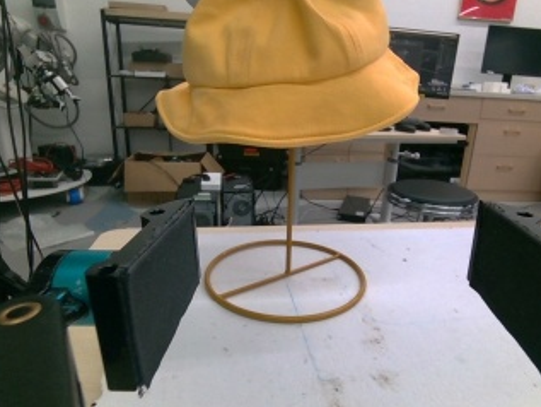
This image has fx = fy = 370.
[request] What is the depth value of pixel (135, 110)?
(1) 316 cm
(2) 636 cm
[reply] 1
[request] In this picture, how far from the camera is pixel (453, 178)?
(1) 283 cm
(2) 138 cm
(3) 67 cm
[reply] 1
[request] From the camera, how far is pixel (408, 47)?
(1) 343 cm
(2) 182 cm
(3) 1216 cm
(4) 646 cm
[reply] 2
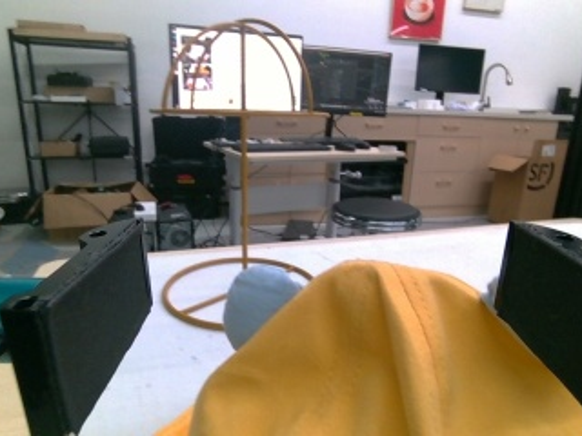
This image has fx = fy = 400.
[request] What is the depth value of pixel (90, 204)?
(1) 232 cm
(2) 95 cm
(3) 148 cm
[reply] 1
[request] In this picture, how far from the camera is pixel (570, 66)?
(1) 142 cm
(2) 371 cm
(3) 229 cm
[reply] 2
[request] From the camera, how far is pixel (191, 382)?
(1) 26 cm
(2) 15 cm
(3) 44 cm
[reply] 1
